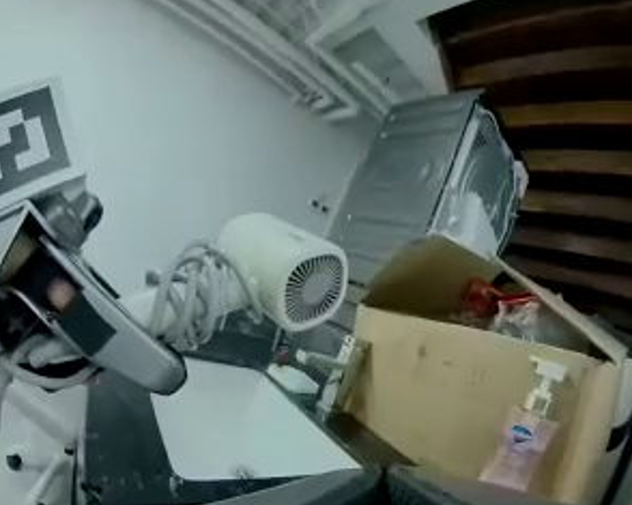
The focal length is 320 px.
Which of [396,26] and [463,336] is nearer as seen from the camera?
[463,336]

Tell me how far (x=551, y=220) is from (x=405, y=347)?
178.5 cm

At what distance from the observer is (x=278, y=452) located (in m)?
0.427

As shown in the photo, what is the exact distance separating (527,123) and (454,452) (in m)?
1.756

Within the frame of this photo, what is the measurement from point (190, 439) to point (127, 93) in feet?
7.873

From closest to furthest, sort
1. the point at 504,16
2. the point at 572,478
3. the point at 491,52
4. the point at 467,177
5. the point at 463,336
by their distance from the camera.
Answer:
the point at 572,478 → the point at 463,336 → the point at 467,177 → the point at 504,16 → the point at 491,52

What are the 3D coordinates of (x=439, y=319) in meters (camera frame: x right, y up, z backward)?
(0.363, -0.193, -0.898)

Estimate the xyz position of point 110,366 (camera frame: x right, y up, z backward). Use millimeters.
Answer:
(-112, -56, -159)

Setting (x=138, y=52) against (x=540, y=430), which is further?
(x=138, y=52)

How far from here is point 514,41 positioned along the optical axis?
1.372 meters

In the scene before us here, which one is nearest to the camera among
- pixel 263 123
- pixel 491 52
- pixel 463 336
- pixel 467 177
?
pixel 463 336

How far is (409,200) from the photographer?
43.62 inches

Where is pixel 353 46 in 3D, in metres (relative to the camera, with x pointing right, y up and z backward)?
(0.208, 1.467, -2.175)

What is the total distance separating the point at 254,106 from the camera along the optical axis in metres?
2.540

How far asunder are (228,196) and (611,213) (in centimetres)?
252.1

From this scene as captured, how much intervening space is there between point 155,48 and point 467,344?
8.740 feet

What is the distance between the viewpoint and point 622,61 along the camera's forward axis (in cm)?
97.6

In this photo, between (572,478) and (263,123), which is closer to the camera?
(572,478)

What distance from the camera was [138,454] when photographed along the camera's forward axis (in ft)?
0.962

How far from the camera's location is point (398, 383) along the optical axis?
1.847ft

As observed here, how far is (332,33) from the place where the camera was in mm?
1938

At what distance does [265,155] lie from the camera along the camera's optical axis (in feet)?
8.618

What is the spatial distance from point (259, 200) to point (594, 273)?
8.126ft
